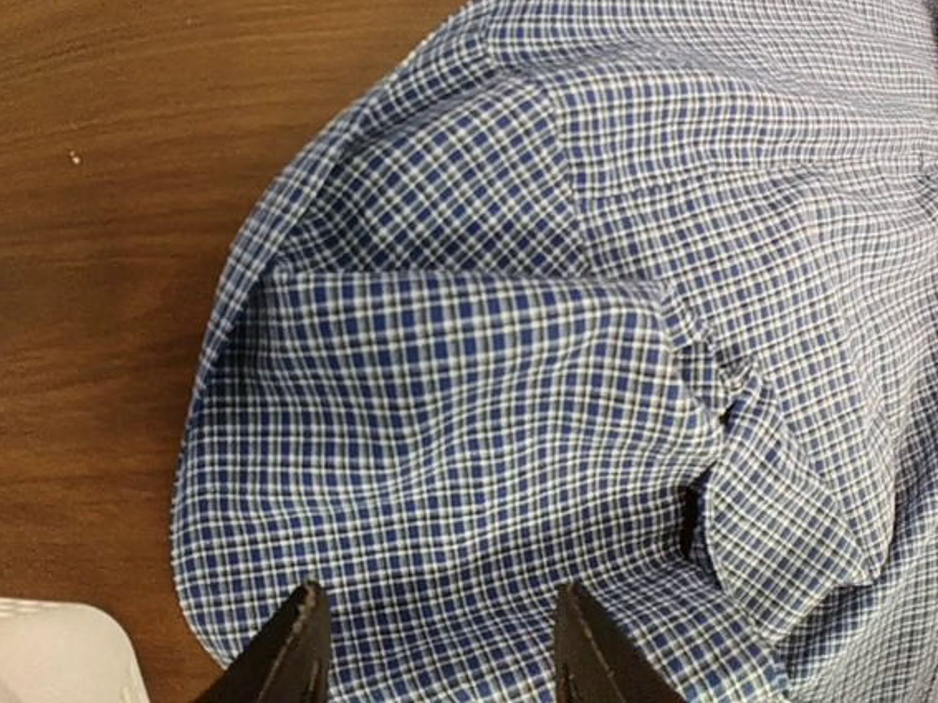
Query: Find the left/right offset of the blue cloth at column 555, row 373 relative to the tips of the gripper.
Result: right 1.2 in
Query: In gripper-forward terms, how far away is the blue cloth at column 555, row 373 from the tips?
Result: 2.8 in
Query: Identify whether the end effector should move up or down in the wrist image to point at the blue cloth at column 555, row 373.
Result: up
